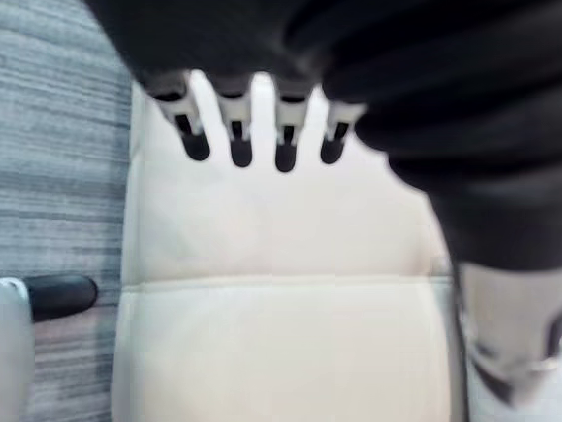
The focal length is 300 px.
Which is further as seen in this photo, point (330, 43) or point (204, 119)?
point (204, 119)

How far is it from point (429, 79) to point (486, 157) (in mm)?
22

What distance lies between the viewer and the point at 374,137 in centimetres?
7.6

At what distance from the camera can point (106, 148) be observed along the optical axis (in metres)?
0.567

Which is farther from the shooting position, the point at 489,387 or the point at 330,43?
the point at 489,387

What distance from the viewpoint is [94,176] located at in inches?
21.65

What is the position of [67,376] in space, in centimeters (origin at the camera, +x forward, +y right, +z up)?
(48.2, -34.6, -26.9)

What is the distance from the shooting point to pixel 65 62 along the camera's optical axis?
1.838 ft

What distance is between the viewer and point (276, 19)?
0.061 metres

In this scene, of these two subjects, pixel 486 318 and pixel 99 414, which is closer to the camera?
pixel 486 318

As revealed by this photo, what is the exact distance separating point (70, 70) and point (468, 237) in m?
0.700

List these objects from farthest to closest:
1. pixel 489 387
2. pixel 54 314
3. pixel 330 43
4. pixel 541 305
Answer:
pixel 54 314, pixel 489 387, pixel 541 305, pixel 330 43

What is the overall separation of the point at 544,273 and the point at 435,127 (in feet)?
0.219

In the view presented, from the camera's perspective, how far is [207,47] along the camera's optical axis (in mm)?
67

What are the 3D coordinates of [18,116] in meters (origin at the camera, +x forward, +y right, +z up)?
(0.514, -0.447, 0.160)

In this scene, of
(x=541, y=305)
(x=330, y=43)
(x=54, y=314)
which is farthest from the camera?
(x=54, y=314)

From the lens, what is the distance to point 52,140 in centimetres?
53.0

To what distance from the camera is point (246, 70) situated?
77mm

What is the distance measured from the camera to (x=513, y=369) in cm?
15.6

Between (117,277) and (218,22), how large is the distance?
0.577 metres

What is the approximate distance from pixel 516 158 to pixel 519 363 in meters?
0.141

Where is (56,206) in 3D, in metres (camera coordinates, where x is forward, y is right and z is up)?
(0.517, -0.385, 0.007)

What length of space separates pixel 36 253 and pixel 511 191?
627 millimetres
